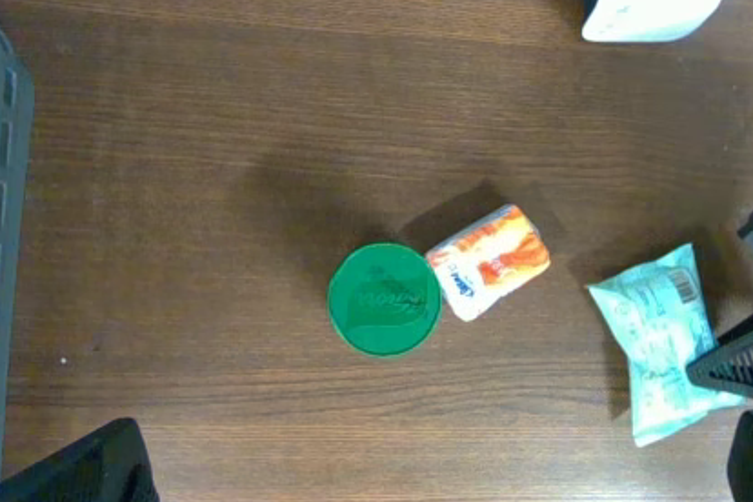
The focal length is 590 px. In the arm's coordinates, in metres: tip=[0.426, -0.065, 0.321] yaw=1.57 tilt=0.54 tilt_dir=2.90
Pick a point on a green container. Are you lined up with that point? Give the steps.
Green container: at (382, 286)
Going straight down, the gripper lands at: (382, 325)
Gap right in the image ≈ 0.000 m
Gap up in the image ≈ 0.022 m
Image right, in the arm's axes = (cos(yaw), sin(yaw)) = (cos(1.57), sin(1.57)) = (0.001, 1.000)
Image up, in the arm's axes = (-sin(yaw), cos(yaw)) = (-1.000, 0.001)
Move = gap right × image right + gap up × image up = 0.000 × (0.001, 1.000) + 0.022 × (-1.000, 0.001) = (-0.022, 0.000) m
Goal = tip + move = (0.426, -0.065) + (-0.022, 0.000) = (0.404, -0.065) m
Distance to move = √((-0.022)² + 0.000²) = 0.022 m
Lined up (within 0.02 m)? 0.022 ≥ 0.02, so no
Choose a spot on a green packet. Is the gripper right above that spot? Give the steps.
Green packet: at (650, 301)
Going straight down, the gripper lands at: (382, 325)
Gap right in the image ≈ 0.189 m
Gap up in the image ≈ 0.012 m
Image right, in the arm's axes = (cos(yaw), sin(yaw)) = (cos(1.57), sin(1.57)) = (0.001, 1.000)
Image up, in the arm's axes = (-sin(yaw), cos(yaw)) = (-1.000, 0.001)
Move = gap right × image right + gap up × image up = 0.189 × (0.001, 1.000) + 0.012 × (-1.000, 0.001) = (-0.012, 0.189) m
Goal = tip + move = (0.426, -0.065) + (-0.012, 0.189) = (0.414, 0.124) m
Distance to move = √((-0.012)² + 0.189²) = 0.189 m
Lined up (within 0.02 m)? 0.189 ≥ 0.02, so no
